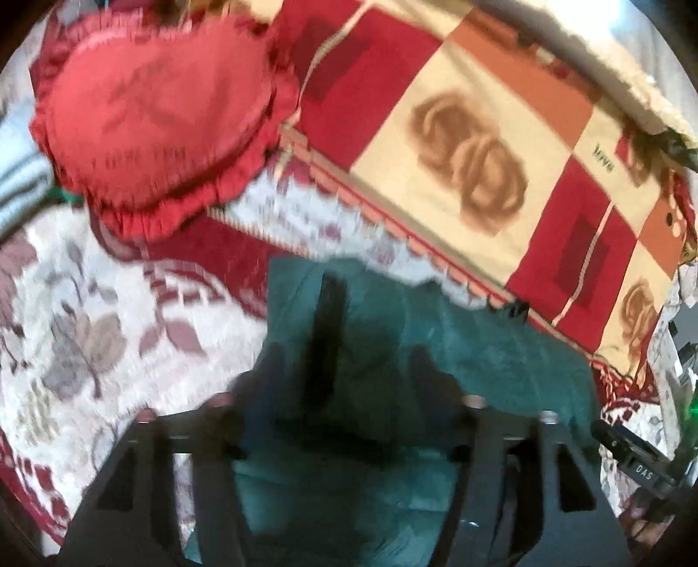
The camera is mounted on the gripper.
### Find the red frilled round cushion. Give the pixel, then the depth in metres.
(157, 114), 0.219 m

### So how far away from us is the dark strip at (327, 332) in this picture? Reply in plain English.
Roughly 0.207 m.

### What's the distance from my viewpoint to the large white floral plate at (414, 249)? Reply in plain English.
I can't spot any large white floral plate.

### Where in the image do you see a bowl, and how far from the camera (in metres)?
I can't spot any bowl.

